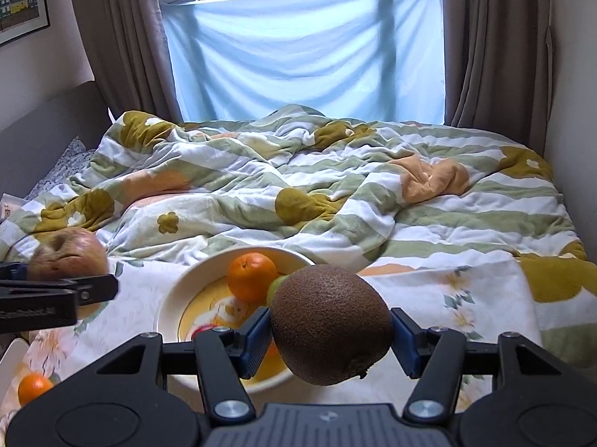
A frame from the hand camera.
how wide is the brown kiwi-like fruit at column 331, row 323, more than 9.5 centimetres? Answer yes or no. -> No.
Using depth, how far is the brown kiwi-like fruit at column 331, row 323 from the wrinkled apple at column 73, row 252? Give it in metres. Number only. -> 0.183
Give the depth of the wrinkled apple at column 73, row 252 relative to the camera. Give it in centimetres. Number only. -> 17.3
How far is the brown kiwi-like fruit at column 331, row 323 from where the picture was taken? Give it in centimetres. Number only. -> 11.1
